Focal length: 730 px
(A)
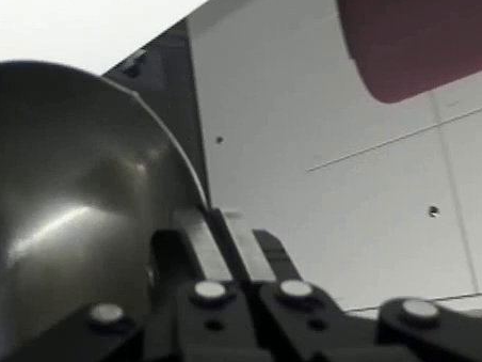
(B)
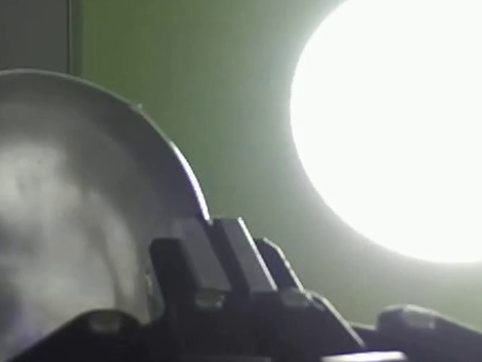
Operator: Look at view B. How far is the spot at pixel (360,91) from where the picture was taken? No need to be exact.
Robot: ~1.8 m
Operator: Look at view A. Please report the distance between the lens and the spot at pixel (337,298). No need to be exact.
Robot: ~1.9 m
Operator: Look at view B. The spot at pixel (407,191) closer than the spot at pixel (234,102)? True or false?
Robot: True
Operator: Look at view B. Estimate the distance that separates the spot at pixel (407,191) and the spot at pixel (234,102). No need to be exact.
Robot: ~0.7 m
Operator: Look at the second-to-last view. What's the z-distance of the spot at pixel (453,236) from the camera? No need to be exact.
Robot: ~1.7 m
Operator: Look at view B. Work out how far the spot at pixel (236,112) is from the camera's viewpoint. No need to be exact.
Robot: ~2.4 m
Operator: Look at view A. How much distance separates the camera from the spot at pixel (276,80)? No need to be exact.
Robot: ~2.1 m
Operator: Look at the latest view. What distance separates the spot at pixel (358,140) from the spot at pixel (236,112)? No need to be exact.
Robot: ~0.6 m
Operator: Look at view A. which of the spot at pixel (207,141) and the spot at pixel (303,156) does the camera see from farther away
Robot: The spot at pixel (207,141)
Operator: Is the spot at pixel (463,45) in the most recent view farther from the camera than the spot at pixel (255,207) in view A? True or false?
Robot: False
